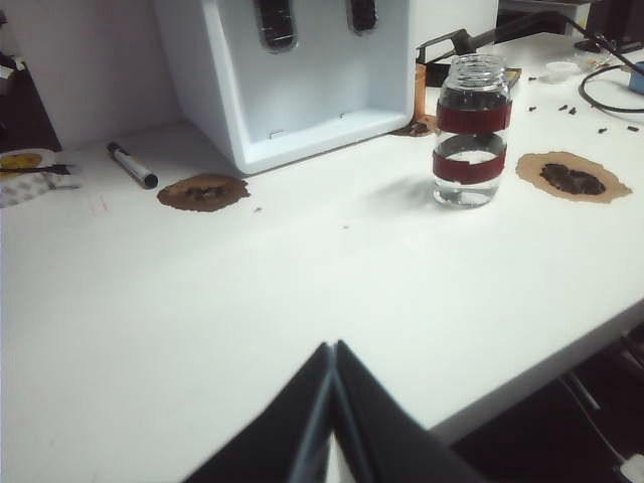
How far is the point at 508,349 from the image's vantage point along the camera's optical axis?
0.303m

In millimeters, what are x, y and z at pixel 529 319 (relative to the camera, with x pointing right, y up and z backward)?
(140, -54, -323)

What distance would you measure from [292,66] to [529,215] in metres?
0.315

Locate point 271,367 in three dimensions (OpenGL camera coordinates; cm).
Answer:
(-4.0, -8.4, -30.7)

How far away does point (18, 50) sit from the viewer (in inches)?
23.17

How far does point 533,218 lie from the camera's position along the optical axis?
417 mm

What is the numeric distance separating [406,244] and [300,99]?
0.867 feet

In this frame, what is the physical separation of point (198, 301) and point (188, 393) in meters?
0.087

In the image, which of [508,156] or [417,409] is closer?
[417,409]

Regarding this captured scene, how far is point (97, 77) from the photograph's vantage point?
64.3cm

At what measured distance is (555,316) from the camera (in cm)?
32.3

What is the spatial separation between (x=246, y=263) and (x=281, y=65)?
259mm

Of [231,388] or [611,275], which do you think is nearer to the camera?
[231,388]

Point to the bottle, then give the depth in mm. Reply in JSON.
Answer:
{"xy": [471, 132], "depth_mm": 394}

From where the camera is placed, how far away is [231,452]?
6.2 centimetres

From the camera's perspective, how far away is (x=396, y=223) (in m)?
0.429

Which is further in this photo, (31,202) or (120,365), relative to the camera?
(31,202)

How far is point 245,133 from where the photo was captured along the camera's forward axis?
0.532 metres
